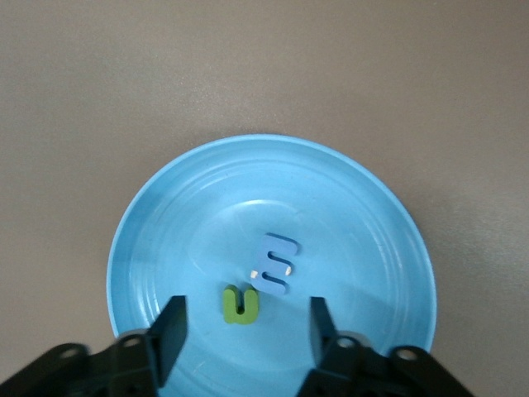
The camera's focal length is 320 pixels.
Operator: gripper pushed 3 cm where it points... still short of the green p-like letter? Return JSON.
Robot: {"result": true}
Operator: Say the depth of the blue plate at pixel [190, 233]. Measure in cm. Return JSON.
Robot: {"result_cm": 21.2}
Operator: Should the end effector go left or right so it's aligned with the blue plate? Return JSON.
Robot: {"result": "left"}
